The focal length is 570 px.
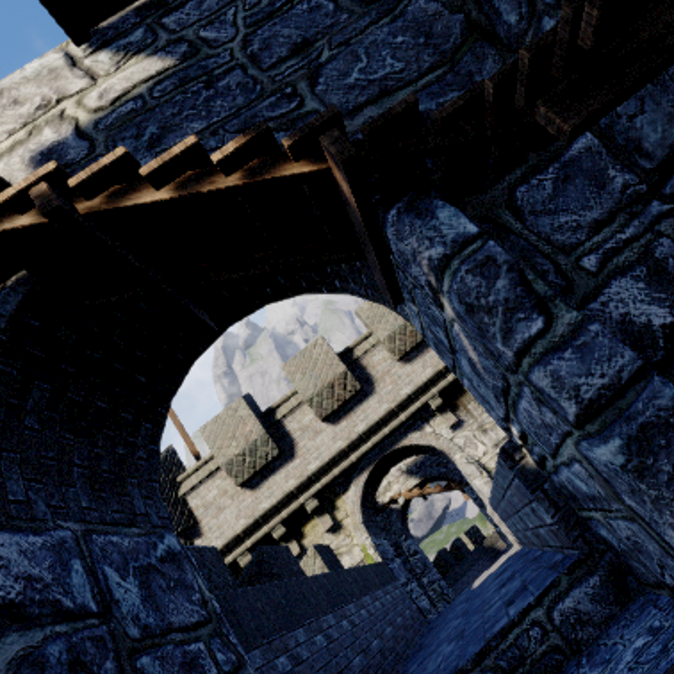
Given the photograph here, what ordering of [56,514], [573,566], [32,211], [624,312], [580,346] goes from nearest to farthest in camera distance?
[580,346], [624,312], [32,211], [56,514], [573,566]

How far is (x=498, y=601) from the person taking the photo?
6386 millimetres

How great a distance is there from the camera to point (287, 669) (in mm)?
5548

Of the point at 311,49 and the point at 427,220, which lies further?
the point at 311,49

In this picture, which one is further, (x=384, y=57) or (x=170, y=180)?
(x=384, y=57)

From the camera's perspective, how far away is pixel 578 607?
432cm

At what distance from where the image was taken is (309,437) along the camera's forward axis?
49.8 ft

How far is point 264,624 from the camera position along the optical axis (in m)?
5.76

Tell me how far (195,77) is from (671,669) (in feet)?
16.0

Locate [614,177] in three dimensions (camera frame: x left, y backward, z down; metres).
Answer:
(-1.75, -3.32, -1.00)

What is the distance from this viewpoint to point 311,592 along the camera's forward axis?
761 centimetres

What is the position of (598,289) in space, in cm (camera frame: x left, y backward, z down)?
(-154, -315, -28)

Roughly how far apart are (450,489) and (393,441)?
818cm

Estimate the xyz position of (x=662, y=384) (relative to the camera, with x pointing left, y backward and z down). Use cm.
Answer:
(-164, -269, 24)

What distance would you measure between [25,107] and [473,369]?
4025mm

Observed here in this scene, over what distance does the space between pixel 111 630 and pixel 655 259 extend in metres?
3.92

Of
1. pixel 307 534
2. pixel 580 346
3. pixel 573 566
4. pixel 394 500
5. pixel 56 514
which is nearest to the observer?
pixel 580 346

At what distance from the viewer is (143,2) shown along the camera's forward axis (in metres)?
4.86

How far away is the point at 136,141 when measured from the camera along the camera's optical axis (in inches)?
171

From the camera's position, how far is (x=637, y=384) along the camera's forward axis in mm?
2711

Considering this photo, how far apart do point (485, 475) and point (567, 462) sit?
11036 millimetres

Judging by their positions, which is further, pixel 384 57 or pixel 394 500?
pixel 394 500

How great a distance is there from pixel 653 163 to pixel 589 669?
3331 mm
